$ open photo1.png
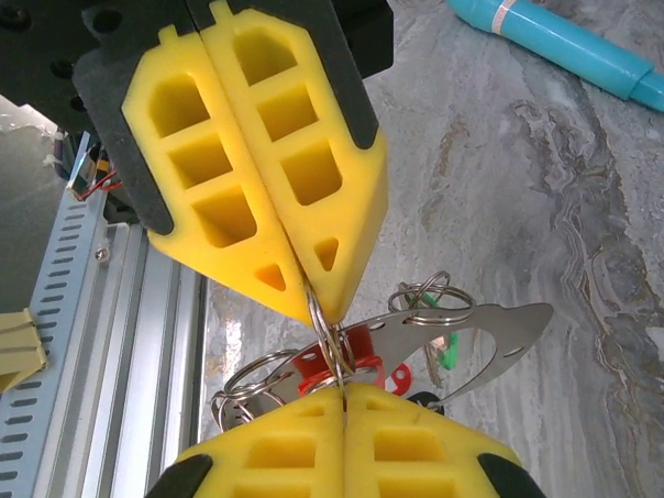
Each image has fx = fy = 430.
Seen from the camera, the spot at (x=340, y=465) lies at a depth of 0.062 metres.
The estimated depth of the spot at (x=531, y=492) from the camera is 0.054 metres.
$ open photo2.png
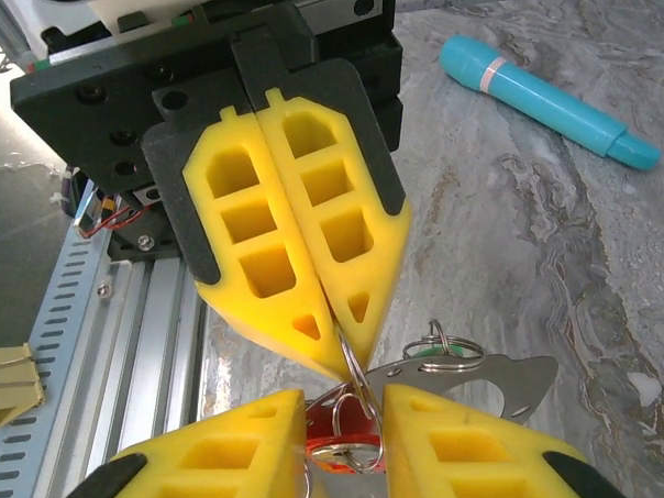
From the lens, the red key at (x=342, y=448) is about 0.106 metres away.
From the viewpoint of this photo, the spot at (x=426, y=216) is 0.369 metres away.
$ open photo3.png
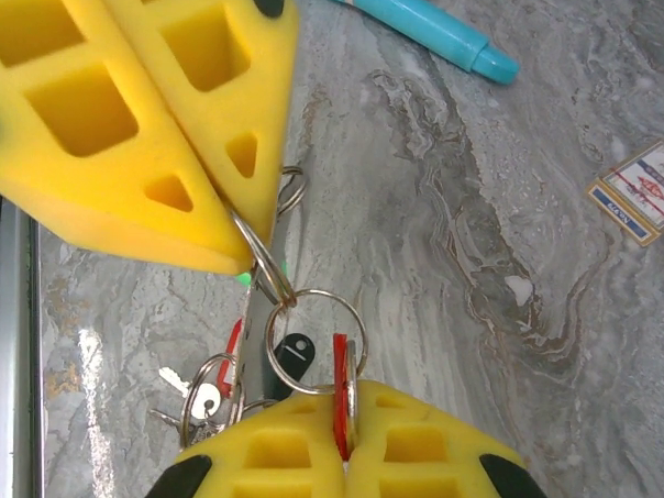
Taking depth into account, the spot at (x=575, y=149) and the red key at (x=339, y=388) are 0.365 metres apart.
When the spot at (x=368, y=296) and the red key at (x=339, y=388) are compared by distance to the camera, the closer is the red key at (x=339, y=388).
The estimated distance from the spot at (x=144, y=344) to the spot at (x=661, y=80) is 0.515 metres.
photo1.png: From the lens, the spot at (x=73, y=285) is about 0.333 metres away.
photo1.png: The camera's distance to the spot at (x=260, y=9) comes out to 0.082 metres.
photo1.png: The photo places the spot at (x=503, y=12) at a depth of 0.391 metres.
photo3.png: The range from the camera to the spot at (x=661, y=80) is 0.415 metres.
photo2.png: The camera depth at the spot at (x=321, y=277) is 0.094 metres.
